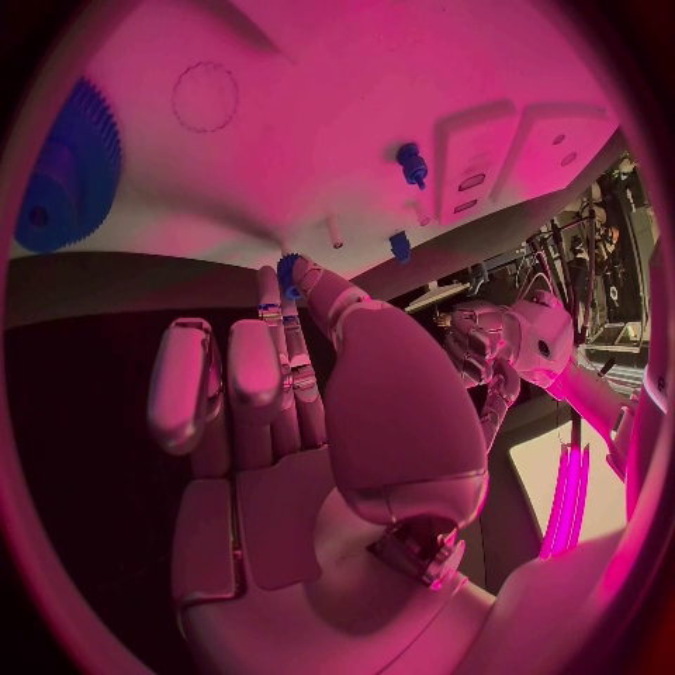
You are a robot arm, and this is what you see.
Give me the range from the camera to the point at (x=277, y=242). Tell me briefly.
Maybe 13.4 cm.
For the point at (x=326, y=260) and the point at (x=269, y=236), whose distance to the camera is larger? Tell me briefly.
That would be the point at (x=326, y=260).
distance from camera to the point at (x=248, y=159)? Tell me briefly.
Estimated at 6.4 cm.
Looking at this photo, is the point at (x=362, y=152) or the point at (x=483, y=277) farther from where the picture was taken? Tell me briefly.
The point at (x=483, y=277) is deeper.
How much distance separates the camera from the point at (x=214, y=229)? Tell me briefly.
It's about 9.4 cm away.
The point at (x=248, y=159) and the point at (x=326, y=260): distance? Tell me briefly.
13.3 cm or so.
